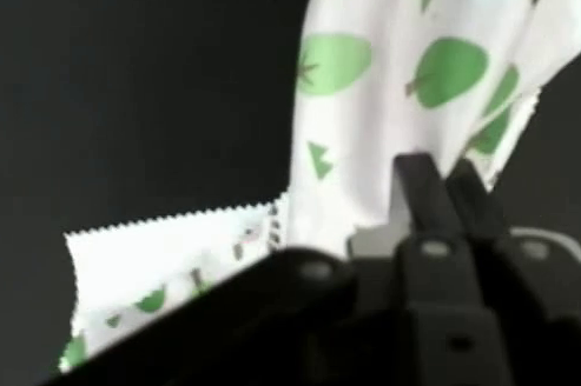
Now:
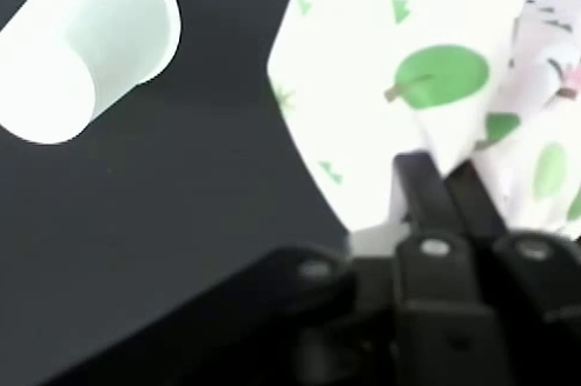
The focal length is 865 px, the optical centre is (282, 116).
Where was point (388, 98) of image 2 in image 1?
moved
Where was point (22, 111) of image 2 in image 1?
out of view
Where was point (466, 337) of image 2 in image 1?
on the gripper
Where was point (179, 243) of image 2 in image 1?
out of view
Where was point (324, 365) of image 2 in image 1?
on the gripper
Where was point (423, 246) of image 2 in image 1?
on the gripper
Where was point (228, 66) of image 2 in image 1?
out of view
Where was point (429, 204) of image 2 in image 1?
on the gripper
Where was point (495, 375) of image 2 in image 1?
on the gripper
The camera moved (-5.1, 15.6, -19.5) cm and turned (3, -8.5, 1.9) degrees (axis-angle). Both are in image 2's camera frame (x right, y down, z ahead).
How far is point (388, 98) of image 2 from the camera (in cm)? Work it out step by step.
Same point in image 1: it moved, so can't triangulate
Depth by eye ≈ 17.4 cm
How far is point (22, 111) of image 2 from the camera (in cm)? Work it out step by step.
Same point in image 1: out of view, so can't triangulate
Depth by eye ≈ 42.6 cm
